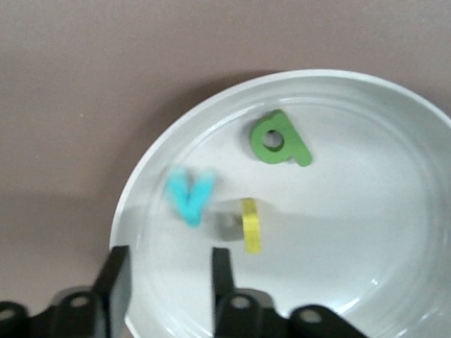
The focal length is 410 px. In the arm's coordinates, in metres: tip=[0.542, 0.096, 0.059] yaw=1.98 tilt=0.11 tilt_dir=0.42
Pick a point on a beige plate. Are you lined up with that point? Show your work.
Beige plate: pixel (405, 239)
Where the gripper would land: (177, 215)
Offset right in the picture ≈ 0.127 m
Offset up in the picture ≈ -0.019 m
Picture right, in the arm's axes = (cos(yaw), sin(yaw)) = (cos(1.98), sin(1.98)) = (-0.398, 0.917)
Picture up, in the arm's axes = (-sin(yaw), cos(yaw)) = (-0.917, -0.398)
Move = offset right × picture right + offset up × picture up = 0.127 × (-0.398, 0.917) + (-0.019) × (-0.917, -0.398) = (-0.033, 0.124) m
Target = tip + move = (0.542, 0.096) + (-0.033, 0.124) = (0.509, 0.220) m
Length of the move = √((-0.033)² + 0.124²) = 0.128 m
Lined up (within 0.02 m)? 0.128 ≥ 0.02, so no
